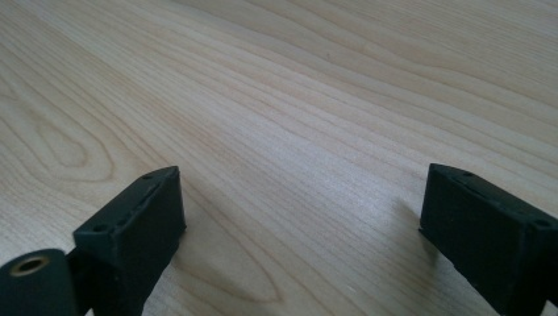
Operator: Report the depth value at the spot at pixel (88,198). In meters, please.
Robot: Roughly 0.104 m from the viewpoint.
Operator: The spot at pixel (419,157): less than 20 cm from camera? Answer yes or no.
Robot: Yes.
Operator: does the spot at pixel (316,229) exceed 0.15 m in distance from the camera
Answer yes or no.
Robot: No.
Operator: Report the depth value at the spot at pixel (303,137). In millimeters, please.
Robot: That's 117 mm.
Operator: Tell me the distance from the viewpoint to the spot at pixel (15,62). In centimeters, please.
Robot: About 13.6 cm.
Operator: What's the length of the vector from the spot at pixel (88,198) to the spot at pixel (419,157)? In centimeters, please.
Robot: It comes to 12.7 cm.
